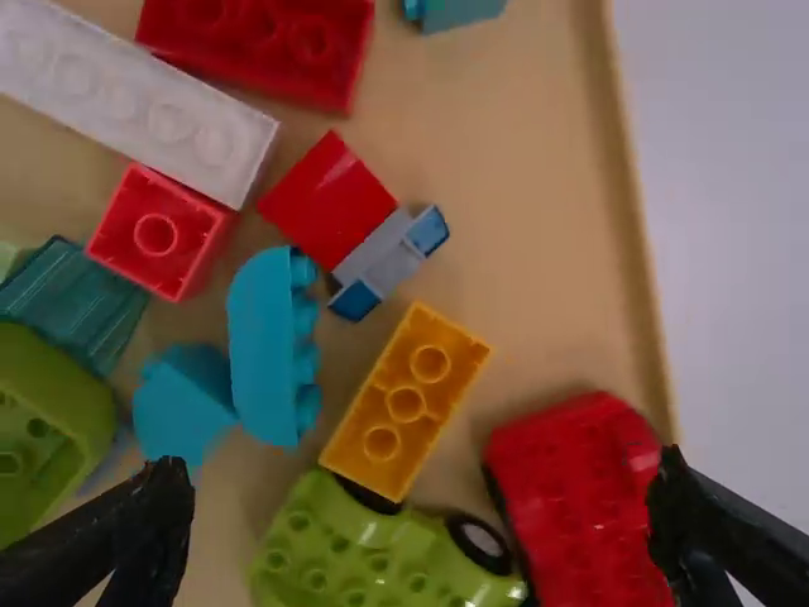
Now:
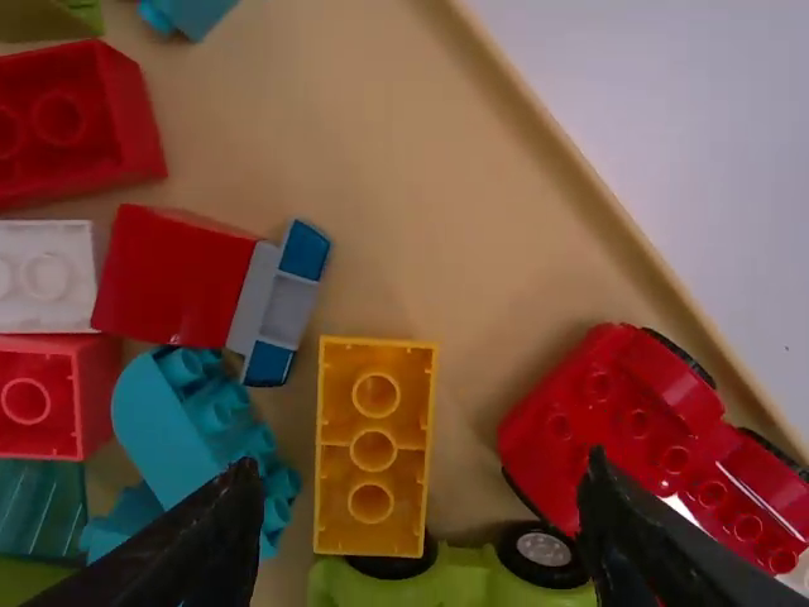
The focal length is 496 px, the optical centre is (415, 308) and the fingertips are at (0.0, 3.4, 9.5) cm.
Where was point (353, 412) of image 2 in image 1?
[404, 369]
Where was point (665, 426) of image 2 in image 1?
[617, 484]
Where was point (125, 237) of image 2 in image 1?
[320, 153]
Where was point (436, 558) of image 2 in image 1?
[403, 510]
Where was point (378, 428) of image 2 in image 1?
[418, 389]
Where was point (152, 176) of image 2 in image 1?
[342, 114]
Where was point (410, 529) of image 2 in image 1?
[400, 477]
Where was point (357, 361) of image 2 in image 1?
[428, 332]
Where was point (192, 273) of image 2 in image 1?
[345, 205]
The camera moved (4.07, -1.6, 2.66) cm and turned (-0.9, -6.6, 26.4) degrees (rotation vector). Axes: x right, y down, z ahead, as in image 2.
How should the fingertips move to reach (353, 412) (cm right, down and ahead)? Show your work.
In image 1: (404, 369)
Lens distortion: small
With the camera's turn undone = (404, 369) rotated by (0.9, 6.6, -26.4) degrees = (486, 347)
Parallax in x = 486 − 353 = 133 px
Pixels from centre = 486 − 415 = 71 px
Depth = (focal length × move right − pixels from centre × move ahead) ÷ parallax = (496 × 4.07 − 71 × 2.66) ÷ 133 = (2018.72 − 188.86) ÷ 133 = 1829.86 ÷ 133 = 13.8 cm
Right of the camera = (x − centre x) × depth ÷ focal length = (353 − 415) × 13.8 ÷ 496 = -1.7 cm
Down from the camera = (y − centre y) × depth ÷ focal length = (412 − 308) × 13.8 ÷ 496 = 2.9 cm
From the fingertips = (right, down, depth) − fingertips = (-1.7, 2.9, 13.8) − (0.0, 3.4, 9.5) = (-1.7, -0.5, 4.3) cm
Would the fingertips close on that exact spot? no
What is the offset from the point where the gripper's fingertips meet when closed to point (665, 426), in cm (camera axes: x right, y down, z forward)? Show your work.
In image 1: (617, 484)
Lens distortion: small
With the camera's turn undone = (617, 484) rotated by (0.9, 6.6, -26.4) degrees = (745, 359)
Parallax in x = 745 − 665 = 80 px
Pixels from centre = 745 − 415 = 330 px
Depth = (focal length × move right − pixels from centre × move ahead) ÷ parallax = (496 × 4.07 − 330 × 2.66) ÷ 80 = (2018.72 − 877.8) ÷ 80 = 1140.92 ÷ 80 = 14.3 cm
Right of the camera = (x − centre x) × depth ÷ focal length = (665 − 415) × 14.3 ÷ 496 = 7.2 cm
Down from the camera = (y − centre y) × depth ÷ focal length = (426 − 308) × 14.3 ÷ 496 = 3.4 cm
From the fingertips = (right, down, depth) − fingertips = (7.2, 3.4, 14.3) − (0.0, 3.4, 9.5) = (7.2, 0.0, 4.8) cm
Would the fingertips close on that exact spot? no
